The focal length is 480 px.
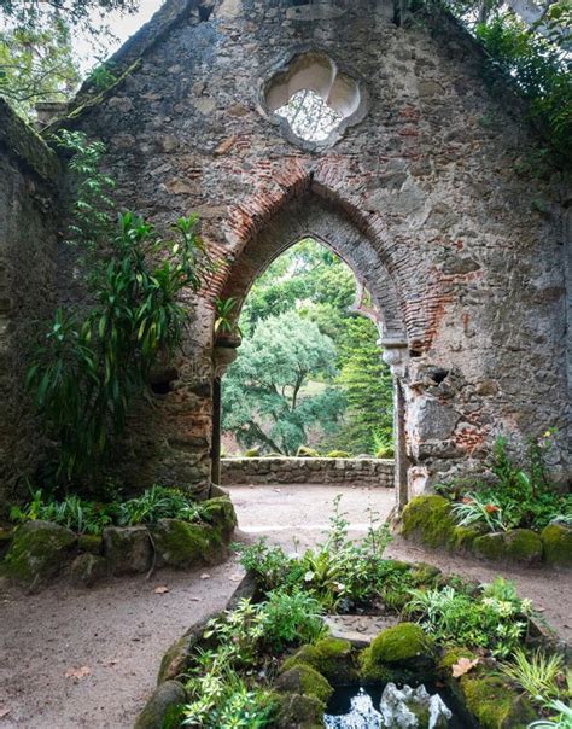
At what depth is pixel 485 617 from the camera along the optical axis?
2488 mm

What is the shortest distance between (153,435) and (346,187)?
3156mm

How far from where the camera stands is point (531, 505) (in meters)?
4.27

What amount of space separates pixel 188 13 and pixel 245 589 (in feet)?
18.2

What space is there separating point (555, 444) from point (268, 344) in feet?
22.2

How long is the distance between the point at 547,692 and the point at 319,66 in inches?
222

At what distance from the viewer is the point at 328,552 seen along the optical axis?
3229mm

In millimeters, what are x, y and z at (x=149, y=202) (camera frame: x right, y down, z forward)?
(-1385, -1641, 4852)

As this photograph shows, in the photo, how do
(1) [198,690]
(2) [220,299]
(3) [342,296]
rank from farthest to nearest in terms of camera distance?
(3) [342,296], (2) [220,299], (1) [198,690]

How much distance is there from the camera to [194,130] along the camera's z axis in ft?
16.1

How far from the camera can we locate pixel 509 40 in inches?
196

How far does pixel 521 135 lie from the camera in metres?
5.02

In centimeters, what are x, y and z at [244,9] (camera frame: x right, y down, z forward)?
(-44, -376, 507)

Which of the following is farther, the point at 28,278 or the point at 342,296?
the point at 342,296

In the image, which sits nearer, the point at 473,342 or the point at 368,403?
the point at 473,342

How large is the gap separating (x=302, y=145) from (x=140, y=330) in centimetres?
261

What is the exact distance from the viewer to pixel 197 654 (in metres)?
2.23

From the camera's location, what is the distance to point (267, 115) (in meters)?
4.95

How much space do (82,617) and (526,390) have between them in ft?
14.0

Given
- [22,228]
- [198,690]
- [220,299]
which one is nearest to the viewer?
[198,690]

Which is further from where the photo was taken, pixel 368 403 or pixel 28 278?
pixel 368 403

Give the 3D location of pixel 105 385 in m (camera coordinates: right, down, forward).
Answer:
(-1.48, 0.17, 3.93)

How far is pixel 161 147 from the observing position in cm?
489
